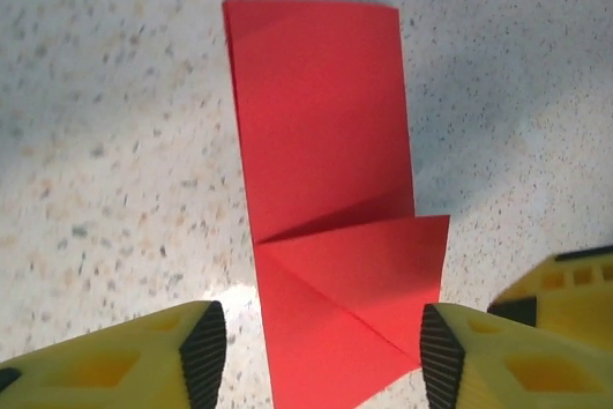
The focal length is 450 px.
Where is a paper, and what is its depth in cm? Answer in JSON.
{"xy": [348, 266], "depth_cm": 21.4}
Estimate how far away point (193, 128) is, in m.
0.170
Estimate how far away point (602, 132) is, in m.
0.410
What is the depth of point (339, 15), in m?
0.212
